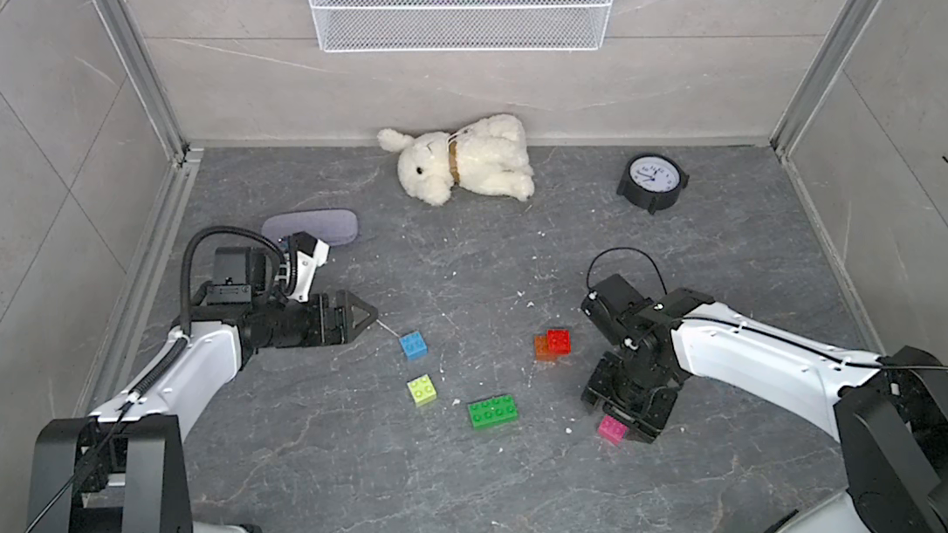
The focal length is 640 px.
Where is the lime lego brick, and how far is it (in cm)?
(422, 389), 90.1 cm
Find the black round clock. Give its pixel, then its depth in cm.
(651, 182), 113.2 cm
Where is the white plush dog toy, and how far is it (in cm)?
(488, 152), 107.7 cm
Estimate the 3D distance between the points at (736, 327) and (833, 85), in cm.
74.8
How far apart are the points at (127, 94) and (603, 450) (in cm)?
95.9
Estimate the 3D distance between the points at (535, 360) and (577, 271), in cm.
17.9
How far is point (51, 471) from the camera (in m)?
0.44
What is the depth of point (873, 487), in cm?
46.2
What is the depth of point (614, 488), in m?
0.84
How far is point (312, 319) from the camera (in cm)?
79.5
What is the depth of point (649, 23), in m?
1.06
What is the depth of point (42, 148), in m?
0.87
